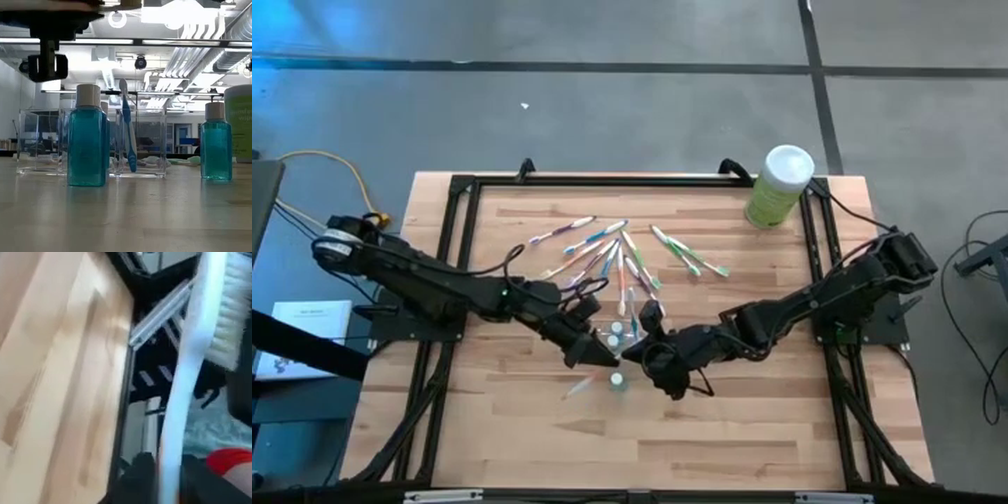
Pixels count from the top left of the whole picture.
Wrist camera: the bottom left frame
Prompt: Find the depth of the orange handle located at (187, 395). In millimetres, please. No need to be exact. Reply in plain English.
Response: It's about 96 millimeters away.

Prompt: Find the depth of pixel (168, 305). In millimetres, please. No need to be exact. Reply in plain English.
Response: It's about 629 millimeters away.

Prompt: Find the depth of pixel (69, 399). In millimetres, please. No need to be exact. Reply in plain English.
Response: It's about 450 millimeters away.

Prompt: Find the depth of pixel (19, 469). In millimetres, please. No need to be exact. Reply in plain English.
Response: It's about 352 millimeters away.

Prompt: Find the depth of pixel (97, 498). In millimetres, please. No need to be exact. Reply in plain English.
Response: It's about 450 millimeters away.

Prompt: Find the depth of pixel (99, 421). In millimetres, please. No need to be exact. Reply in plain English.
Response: It's about 494 millimeters away.

